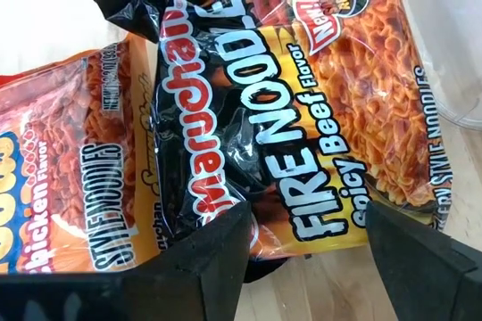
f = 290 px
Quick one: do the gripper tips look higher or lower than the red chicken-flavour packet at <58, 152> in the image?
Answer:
In the image, the gripper tips appear lower than the red chicken-flavour packet at <58, 152>.
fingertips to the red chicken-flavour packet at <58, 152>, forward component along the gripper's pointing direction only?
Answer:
The forward offset of the red chicken-flavour packet at <58, 152> from the gripper's fingertips along the tool axis is 1.0 centimeters.
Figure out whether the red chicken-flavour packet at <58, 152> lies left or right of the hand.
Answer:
To reach the red chicken-flavour packet at <58, 152>, the hand has to go left.
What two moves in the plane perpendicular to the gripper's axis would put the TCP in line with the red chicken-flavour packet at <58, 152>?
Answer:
The sideways and vertical offset from the gripper's axis to the red chicken-flavour packet at <58, 152> is 9.8 centimeters left and 2.1 centimeters up.
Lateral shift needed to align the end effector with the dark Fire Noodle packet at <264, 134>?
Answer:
The arm's lateral step to align the jaws with the dark Fire Noodle packet at <264, 134> is 1.7 centimeters left.
